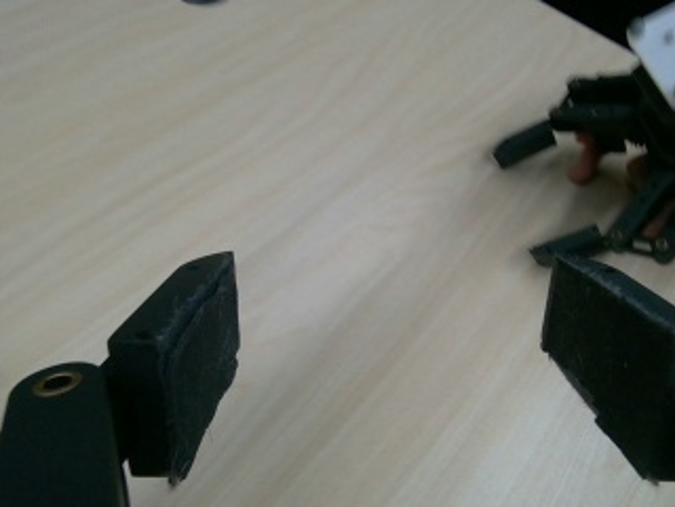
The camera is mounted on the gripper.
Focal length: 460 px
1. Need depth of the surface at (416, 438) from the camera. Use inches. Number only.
9
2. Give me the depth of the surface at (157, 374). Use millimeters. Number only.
69
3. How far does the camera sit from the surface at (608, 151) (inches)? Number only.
12
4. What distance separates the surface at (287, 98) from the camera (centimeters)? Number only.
34
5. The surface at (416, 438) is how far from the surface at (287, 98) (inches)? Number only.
10
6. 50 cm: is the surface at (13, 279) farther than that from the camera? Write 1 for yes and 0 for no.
0
